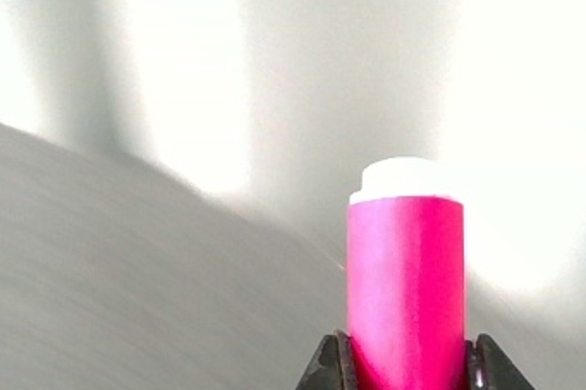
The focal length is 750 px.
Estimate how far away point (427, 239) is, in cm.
9.2
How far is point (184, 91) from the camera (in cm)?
36.3
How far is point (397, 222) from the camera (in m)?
0.093
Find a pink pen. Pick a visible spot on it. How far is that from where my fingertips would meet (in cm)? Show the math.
Where the fingertips would meet: pixel (385, 355), depth ≈ 10.0 cm
Pink pen: pixel (406, 215), depth ≈ 9.3 cm
Ahead = object depth − fingertip depth = 9.3 − 10.0 = -0.7 cm
Right of the fingertips ≈ 0.2 cm
Down from the fingertips ≈ -1.9 cm
Straight-line distance = √(ahead² + right² + down²) = √((-0.7)² + 0.2² + (-1.9)²) = 2.0 cm
